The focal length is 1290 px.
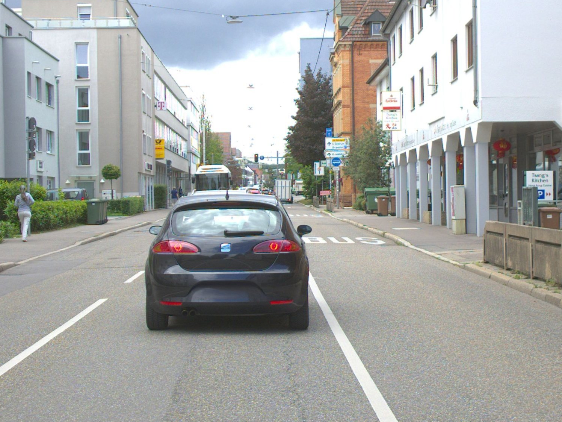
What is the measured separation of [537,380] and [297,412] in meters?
2.56

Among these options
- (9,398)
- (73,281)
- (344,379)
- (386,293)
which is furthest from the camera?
(73,281)

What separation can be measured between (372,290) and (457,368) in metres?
8.41

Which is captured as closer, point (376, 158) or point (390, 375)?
point (390, 375)

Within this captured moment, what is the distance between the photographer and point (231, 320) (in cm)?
1281

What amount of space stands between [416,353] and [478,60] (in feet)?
85.5

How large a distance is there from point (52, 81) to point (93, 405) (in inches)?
2535

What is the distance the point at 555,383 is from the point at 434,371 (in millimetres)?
1065

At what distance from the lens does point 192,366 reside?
10.8 metres

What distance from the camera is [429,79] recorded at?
164 ft

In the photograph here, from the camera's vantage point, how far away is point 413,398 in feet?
30.7

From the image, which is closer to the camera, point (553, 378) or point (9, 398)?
point (9, 398)

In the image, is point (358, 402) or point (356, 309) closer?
point (358, 402)

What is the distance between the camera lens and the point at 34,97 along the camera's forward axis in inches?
2626

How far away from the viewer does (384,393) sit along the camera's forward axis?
378 inches

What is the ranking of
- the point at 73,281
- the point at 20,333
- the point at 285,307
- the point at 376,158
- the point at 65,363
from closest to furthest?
the point at 65,363 < the point at 285,307 < the point at 20,333 < the point at 73,281 < the point at 376,158

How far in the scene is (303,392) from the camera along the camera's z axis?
31.5ft

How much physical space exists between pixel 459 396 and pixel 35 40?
59.7 metres

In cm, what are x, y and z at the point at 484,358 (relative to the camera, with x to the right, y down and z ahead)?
(184, 132, 1161)

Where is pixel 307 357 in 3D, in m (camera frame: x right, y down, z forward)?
(0.24, 1.30, 11.56)

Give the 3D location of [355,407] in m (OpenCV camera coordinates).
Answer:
(0.52, 1.35, 8.93)

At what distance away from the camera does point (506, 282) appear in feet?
68.5

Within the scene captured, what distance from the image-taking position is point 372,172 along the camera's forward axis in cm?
7300
